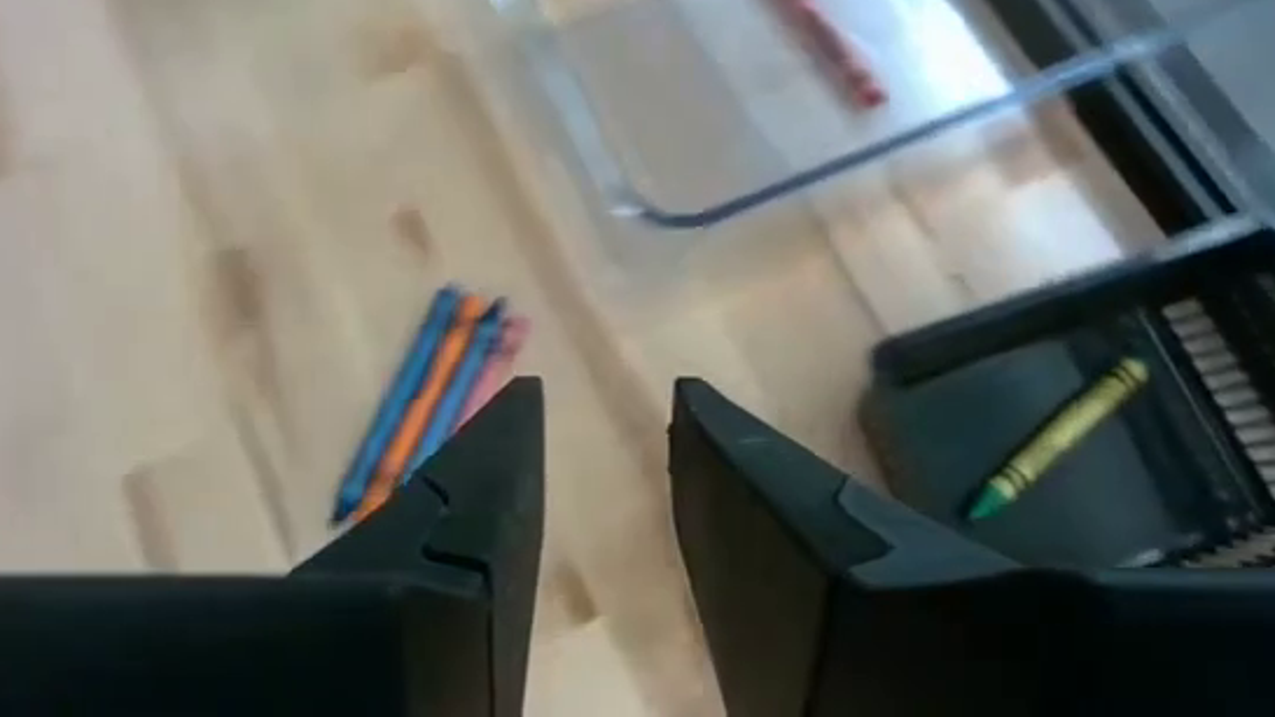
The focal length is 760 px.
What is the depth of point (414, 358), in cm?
27.3
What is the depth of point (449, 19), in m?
0.323
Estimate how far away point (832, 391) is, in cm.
28.1
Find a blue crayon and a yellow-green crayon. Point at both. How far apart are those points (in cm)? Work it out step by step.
Blue crayon: pixel (405, 386), depth: about 26.9 cm
Yellow-green crayon: pixel (1084, 412), depth: about 27.2 cm
Gap across the image: about 24.5 cm
Depth gap = 27.2 - 26.9 = 0.3 cm
Total distance = sqrt(gap across the image^2 + depth gap^2) = sqrt(24.5^2 + 0.3^2) = 24.5 cm
